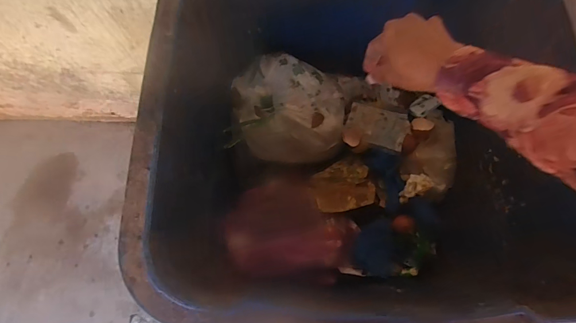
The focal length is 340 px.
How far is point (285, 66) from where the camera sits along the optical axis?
2.324 ft

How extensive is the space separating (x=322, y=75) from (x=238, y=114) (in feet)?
0.661

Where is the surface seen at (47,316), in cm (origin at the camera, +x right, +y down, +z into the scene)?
(-82.5, 53.4, 118.2)

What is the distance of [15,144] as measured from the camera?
143.2cm

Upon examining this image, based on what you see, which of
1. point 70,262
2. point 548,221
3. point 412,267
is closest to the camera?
point 548,221

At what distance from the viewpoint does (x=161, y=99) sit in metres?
0.406

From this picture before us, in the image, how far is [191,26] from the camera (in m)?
0.487

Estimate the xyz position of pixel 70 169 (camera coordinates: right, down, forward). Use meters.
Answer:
(-0.867, 0.033, 1.373)

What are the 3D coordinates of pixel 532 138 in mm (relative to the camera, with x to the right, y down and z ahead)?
(209, -19, 296)

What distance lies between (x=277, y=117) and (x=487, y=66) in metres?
0.455

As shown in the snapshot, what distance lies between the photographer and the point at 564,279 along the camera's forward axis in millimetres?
400

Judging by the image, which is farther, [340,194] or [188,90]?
[340,194]

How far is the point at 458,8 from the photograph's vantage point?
62.1 centimetres

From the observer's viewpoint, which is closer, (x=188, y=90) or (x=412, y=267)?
(x=188, y=90)

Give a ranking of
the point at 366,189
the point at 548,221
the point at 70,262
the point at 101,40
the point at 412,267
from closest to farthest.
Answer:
1. the point at 548,221
2. the point at 412,267
3. the point at 366,189
4. the point at 101,40
5. the point at 70,262

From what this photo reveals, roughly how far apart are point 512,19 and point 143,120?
0.554 meters

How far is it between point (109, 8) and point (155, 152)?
64.9 cm

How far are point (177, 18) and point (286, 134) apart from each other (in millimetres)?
350

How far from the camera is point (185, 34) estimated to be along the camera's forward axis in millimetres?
466

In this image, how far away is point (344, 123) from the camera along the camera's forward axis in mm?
779

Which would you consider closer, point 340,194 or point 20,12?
point 340,194

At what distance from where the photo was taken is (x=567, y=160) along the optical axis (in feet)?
0.913

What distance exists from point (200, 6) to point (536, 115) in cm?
44.7
